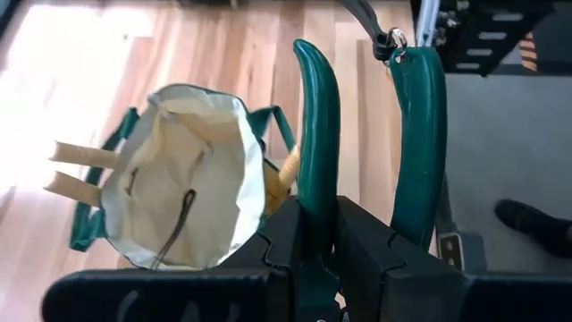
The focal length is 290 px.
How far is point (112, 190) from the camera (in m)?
0.26
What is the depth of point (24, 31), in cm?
52.7
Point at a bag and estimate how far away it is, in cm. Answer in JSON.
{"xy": [189, 192], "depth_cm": 39.3}
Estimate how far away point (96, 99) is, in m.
0.47
